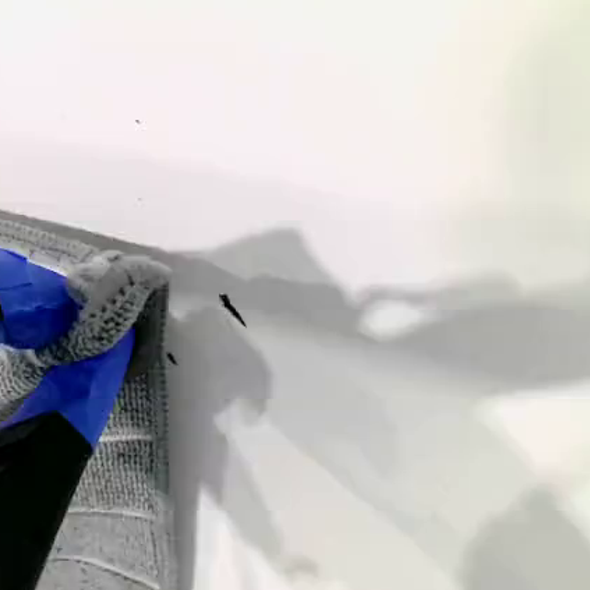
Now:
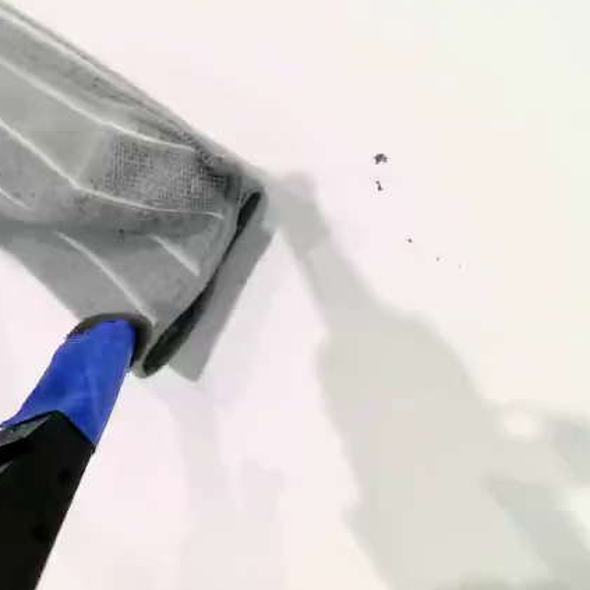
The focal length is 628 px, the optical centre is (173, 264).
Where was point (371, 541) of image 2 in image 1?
out of view
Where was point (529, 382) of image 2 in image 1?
out of view
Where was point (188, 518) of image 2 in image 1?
out of view
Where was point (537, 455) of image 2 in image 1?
out of view
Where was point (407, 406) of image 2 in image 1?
out of view
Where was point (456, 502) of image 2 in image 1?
out of view
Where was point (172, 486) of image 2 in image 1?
out of view
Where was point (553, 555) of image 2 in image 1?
out of view
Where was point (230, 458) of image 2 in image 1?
out of view
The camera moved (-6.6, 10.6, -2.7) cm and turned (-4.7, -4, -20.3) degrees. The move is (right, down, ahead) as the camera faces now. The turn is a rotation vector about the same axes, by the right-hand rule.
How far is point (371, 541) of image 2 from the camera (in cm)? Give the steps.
Match in image 1: out of view, so can't triangulate
Depth by eye ≈ 22.2 cm
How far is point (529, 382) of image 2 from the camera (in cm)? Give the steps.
Match in image 1: out of view, so can't triangulate
Depth by eye ≈ 18.5 cm
